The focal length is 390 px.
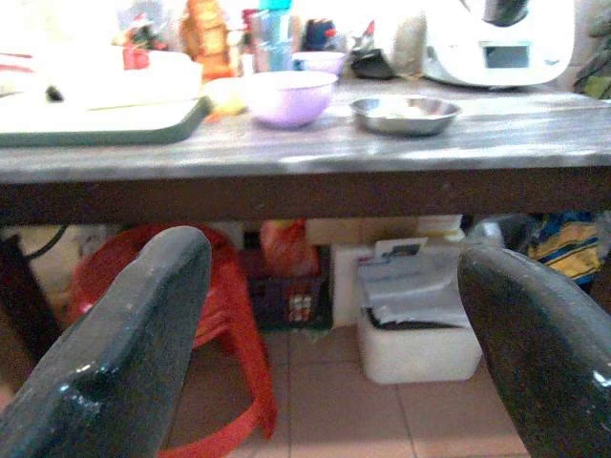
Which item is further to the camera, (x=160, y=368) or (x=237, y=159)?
(x=237, y=159)

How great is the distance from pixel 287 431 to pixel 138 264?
951mm

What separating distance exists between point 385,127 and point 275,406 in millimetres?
698

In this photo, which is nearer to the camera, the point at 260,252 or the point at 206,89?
the point at 206,89

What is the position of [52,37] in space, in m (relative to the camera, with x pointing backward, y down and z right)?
(-0.939, -0.465, -0.629)

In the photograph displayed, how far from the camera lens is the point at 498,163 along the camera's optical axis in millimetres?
453

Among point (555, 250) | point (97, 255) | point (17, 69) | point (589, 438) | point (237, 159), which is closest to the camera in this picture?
point (589, 438)

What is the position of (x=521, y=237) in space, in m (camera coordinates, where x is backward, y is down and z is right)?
(-1.093, 0.027, 0.603)

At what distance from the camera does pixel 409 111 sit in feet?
1.95

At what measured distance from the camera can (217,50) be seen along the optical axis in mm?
907

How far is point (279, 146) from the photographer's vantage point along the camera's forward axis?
1.592 feet

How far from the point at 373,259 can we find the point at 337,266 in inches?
3.99

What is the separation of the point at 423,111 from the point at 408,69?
1.568ft

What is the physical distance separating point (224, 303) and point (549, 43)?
83.6 cm

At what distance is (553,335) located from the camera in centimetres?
6.6

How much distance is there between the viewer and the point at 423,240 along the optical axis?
3.319 feet

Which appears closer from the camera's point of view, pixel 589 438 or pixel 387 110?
pixel 589 438

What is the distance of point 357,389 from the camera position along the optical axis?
3.279 feet

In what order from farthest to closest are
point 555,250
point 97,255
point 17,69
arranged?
point 555,250 > point 97,255 > point 17,69

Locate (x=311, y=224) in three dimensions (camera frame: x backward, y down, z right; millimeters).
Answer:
(-1031, -8, 6)

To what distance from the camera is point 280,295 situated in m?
1.13

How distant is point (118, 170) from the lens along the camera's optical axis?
434mm

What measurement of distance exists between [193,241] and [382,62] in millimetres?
969
